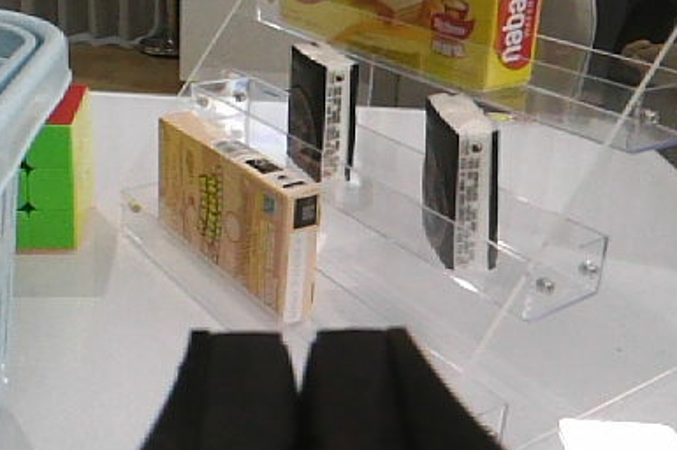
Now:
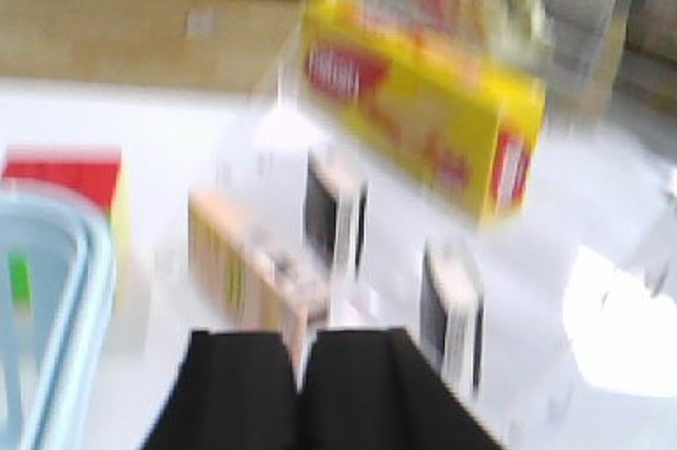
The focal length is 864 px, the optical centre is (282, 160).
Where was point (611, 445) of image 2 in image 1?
[649, 363]
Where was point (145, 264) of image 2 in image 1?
[110, 213]
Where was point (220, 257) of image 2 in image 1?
[194, 173]
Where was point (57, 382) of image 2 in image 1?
out of view
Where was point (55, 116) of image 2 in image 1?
hidden
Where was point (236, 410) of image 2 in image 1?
on the gripper
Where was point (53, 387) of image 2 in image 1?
out of view
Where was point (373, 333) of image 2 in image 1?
on the gripper
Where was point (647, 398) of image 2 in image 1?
out of view
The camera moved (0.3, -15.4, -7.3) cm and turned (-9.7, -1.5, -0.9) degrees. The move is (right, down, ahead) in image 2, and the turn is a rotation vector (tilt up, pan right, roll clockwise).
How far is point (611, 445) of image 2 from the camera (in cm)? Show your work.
In image 1: (649, 363)
Lens distortion: small
With the camera's turn undone = (649, 363) rotated by (9.7, 1.5, 0.9) degrees = (664, 220)
Disparity in y = 220 - 445 = -225 px
Pixels from centre = 220 - 160 = 60 px
Depth = (focal length * move down - pixels from centre * move ahead) / disparity = (864 * (-15.4) - 60 * (-7.3)) / (-225) = (-13305.6 - (-438)) / (-225) = -12867.6 / (-225) = 57.2 cm
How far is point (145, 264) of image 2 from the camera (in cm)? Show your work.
In image 1: (110, 213)
Lens distortion: small
With the camera's turn undone = (110, 213) rotated by (9.7, 1.5, 0.9) degrees = (133, 64)
Disparity in y = 64 - 264 = -200 px
Pixels from centre = 64 - 160 = -96 px
Depth = (focal length * move down - pixels from centre * move ahead) / disparity = (864 * (-15.4) - (-96) * (-7.3)) / (-200) = (-13305.6 - 700.8) / (-200) = -14006.4 / (-200) = 70.0 cm
